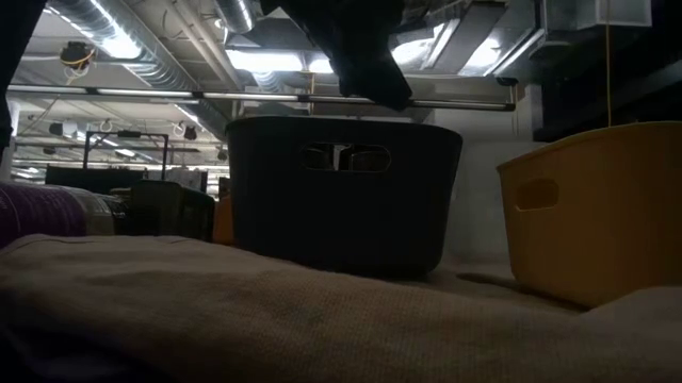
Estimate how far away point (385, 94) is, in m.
0.433
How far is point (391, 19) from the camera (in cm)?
42.9
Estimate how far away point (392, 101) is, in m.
0.430
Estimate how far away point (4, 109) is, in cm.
40.6
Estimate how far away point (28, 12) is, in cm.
40.0
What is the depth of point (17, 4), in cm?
38.6
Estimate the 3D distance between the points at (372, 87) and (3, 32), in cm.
41.6
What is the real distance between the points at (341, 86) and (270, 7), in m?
0.129
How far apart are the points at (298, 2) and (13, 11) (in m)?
0.314
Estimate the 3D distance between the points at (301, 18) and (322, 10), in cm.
3.1
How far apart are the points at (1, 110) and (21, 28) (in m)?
0.098
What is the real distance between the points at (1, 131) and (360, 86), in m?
0.422
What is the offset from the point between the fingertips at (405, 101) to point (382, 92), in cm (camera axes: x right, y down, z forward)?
-2.5, -1.8, 2.4
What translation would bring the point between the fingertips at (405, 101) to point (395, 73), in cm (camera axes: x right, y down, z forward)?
-1.6, -2.3, -2.7
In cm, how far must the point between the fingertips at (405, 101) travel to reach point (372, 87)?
5.1
